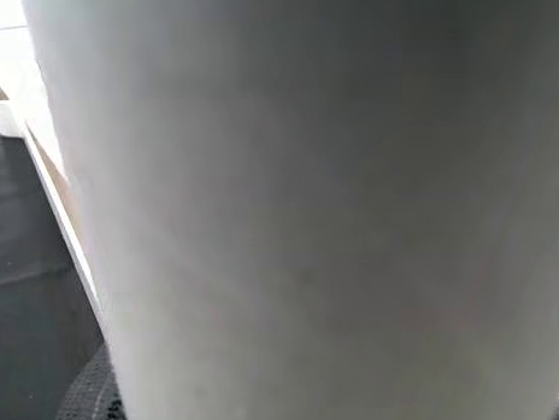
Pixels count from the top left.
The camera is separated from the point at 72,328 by 25.8 cm.
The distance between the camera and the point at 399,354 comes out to 5.0 cm.
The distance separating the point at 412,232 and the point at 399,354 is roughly 1.3 cm.
